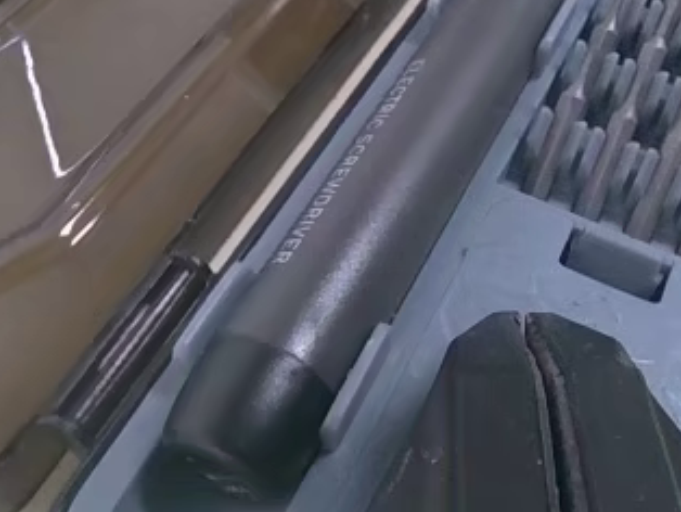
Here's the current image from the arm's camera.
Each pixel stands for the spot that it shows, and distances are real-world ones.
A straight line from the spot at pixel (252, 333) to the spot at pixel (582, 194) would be 51 millimetres long.
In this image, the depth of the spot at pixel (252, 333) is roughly 96 millimetres.
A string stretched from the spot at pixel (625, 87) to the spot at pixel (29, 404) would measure 95 millimetres.
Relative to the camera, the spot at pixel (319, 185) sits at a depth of 110 millimetres.
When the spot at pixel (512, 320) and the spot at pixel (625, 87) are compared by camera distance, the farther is the spot at pixel (625, 87).
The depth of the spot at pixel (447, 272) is 111 millimetres.
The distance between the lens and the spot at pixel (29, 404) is 110 millimetres.
